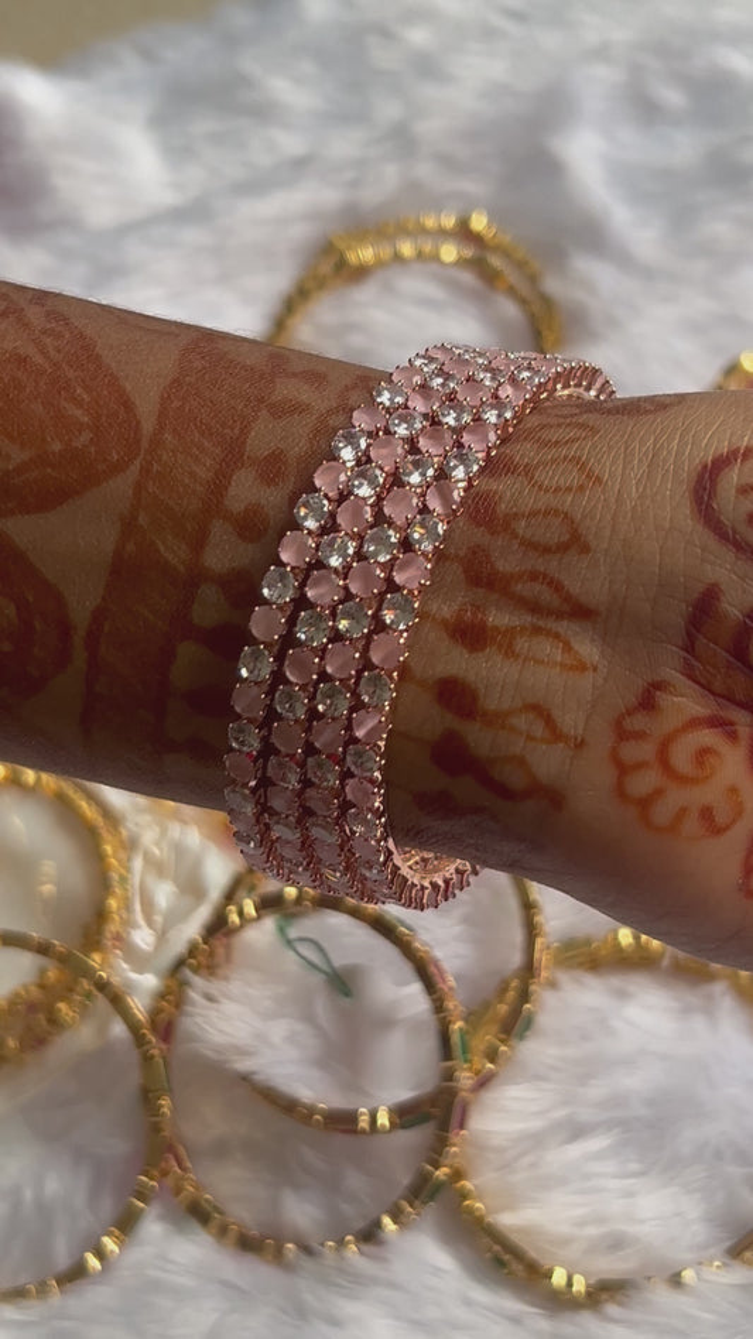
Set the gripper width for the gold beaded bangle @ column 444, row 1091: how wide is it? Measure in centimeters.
5.7 centimeters.

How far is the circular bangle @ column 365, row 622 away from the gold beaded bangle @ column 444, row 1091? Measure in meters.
0.105 meters.

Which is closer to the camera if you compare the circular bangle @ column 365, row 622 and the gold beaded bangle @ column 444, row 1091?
The circular bangle.

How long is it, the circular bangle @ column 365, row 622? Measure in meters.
0.070 meters.

